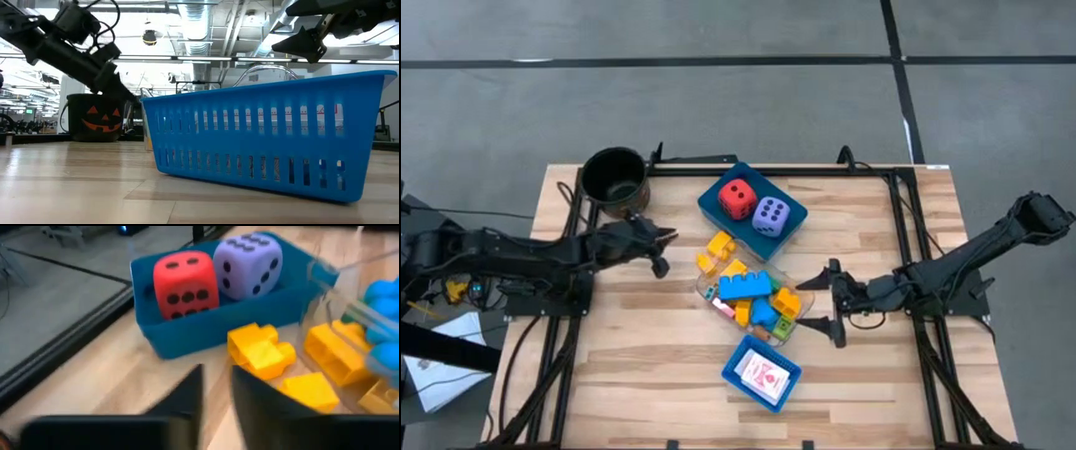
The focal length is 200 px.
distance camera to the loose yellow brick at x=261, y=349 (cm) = 22.2
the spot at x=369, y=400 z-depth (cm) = 19.0
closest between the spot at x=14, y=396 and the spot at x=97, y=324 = spot at x=14, y=396
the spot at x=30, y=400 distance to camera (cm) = 24.2
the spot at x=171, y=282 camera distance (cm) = 25.1
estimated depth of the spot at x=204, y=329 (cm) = 23.8
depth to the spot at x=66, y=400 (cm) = 23.8
